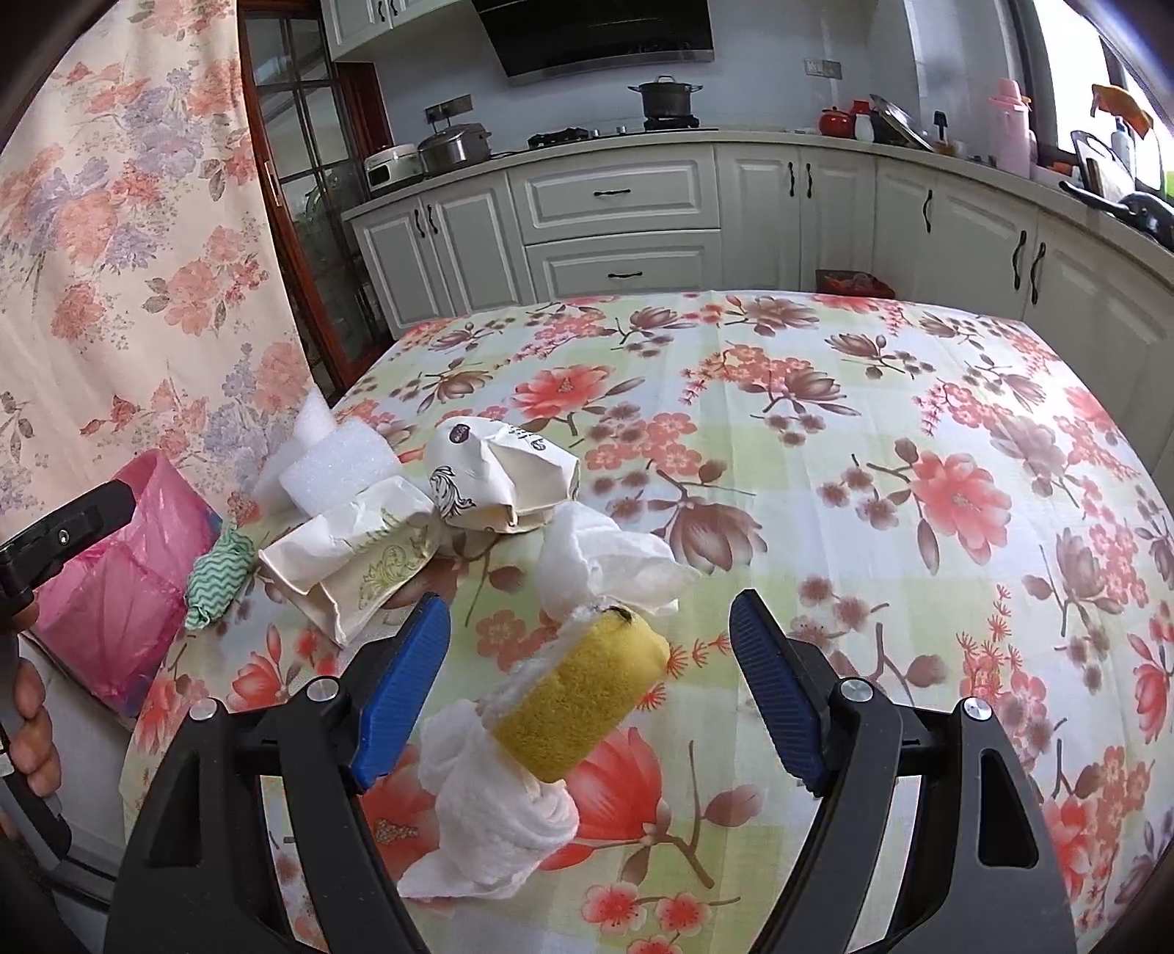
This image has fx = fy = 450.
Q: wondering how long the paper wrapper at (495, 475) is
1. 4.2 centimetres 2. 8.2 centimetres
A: 2.
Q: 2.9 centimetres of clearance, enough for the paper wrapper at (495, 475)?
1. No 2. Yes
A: 1.
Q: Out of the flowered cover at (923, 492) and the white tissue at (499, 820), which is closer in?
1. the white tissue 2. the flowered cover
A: 1.
